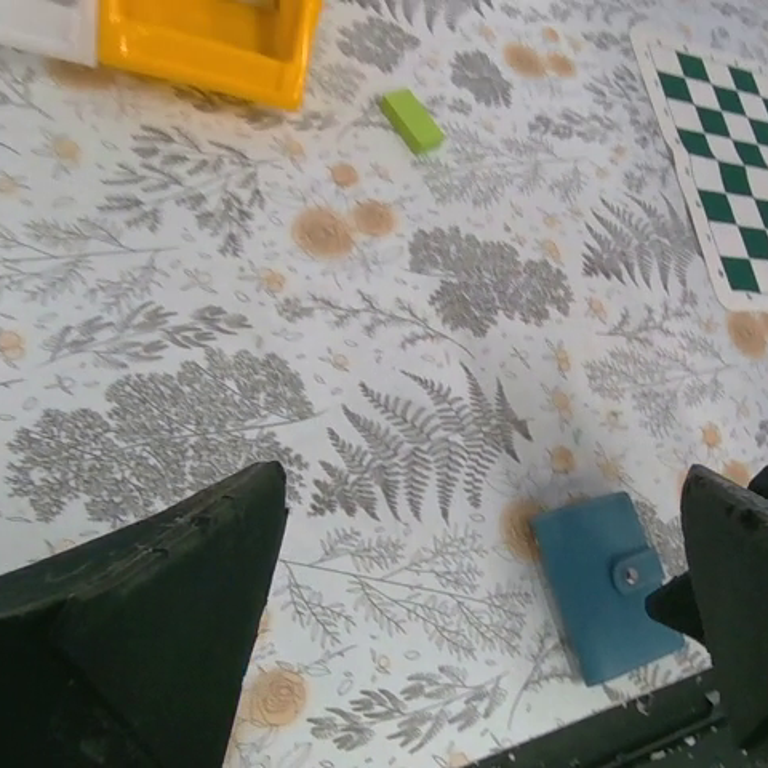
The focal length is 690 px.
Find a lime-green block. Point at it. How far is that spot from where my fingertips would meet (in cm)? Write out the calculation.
Where the fingertips would meet: at (477, 478), depth ≈ 14.9 cm
Lime-green block: at (412, 120), depth ≈ 51.7 cm
Forward = object depth − fingertip depth = 51.7 − 14.9 = 36.8 cm
Right of the fingertips ≈ -5.5 cm
Down from the fingertips ≈ -22.3 cm
Total distance = √(forward² + right² + down²) = √(36.8² + (-5.5)² + (-22.3)²) = 43.4 cm
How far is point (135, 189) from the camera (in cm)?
41.7
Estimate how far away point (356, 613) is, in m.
0.37
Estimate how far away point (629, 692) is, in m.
0.42
